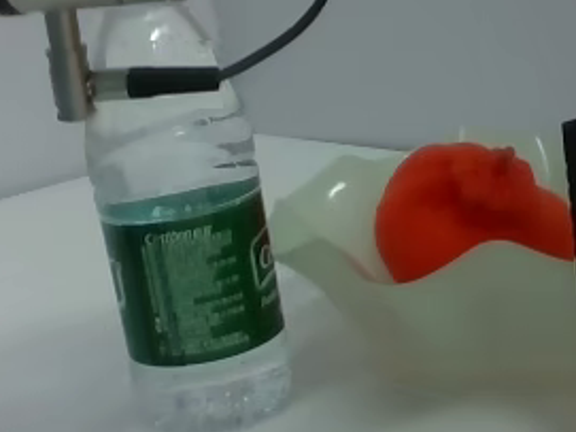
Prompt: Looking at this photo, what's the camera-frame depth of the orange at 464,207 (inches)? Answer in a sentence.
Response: The distance between the lens and the orange at 464,207 is 20.6 inches.

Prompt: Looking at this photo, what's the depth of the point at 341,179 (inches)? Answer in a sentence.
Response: The distance between the lens and the point at 341,179 is 23.2 inches.

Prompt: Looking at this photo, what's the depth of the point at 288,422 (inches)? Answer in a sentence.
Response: The distance between the lens and the point at 288,422 is 18.4 inches.

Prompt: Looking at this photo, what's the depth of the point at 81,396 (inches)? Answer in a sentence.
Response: The distance between the lens and the point at 81,396 is 20.9 inches.

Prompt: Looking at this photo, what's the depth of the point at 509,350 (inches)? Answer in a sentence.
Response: The distance between the lens and the point at 509,350 is 18.3 inches.

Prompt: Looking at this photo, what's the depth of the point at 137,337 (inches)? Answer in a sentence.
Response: The distance between the lens and the point at 137,337 is 18.3 inches.

